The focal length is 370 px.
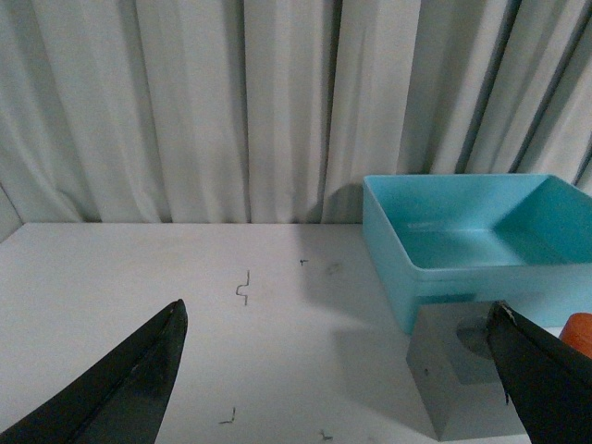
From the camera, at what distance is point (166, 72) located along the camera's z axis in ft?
1.568

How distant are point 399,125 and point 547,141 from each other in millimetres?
233

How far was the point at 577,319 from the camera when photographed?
0.341 metres

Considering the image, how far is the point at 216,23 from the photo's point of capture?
45.4 centimetres

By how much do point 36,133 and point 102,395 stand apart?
0.601 m

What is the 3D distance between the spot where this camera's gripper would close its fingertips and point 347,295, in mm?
394

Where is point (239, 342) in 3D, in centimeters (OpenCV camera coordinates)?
(-6.4, 13.0, 41.6)

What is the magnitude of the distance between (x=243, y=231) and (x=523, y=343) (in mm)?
545

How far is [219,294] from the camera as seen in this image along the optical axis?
1.589 ft

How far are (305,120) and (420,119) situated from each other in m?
0.172

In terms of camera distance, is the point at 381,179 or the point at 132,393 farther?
the point at 381,179

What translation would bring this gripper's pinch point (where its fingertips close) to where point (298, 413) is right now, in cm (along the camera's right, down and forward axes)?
(-0.7, 15.3, 24.4)

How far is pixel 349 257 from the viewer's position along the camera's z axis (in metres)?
0.553

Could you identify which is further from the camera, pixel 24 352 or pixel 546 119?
pixel 546 119

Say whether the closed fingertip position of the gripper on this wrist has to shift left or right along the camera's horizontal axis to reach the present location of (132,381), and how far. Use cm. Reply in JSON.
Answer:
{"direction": "left", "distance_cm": 4.1}

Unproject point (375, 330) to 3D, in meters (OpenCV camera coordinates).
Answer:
(0.093, 0.122, 0.434)

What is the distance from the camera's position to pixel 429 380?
1.108 ft

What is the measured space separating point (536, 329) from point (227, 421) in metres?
0.319

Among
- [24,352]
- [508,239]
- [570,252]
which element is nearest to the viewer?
[24,352]

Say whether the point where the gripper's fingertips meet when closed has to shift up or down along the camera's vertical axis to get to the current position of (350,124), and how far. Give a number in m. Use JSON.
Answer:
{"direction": "up", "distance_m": 0.167}

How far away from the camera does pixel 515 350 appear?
88 mm

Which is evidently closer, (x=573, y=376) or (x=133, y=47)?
(x=573, y=376)

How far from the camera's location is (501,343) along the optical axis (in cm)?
9.3

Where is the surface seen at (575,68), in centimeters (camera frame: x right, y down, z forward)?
(37.9, -21.4, 49.5)

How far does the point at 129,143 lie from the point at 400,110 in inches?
15.56

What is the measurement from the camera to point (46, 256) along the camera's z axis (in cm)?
54.3

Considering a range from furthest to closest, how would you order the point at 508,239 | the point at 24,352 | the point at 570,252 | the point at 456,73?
the point at 508,239 → the point at 570,252 → the point at 456,73 → the point at 24,352
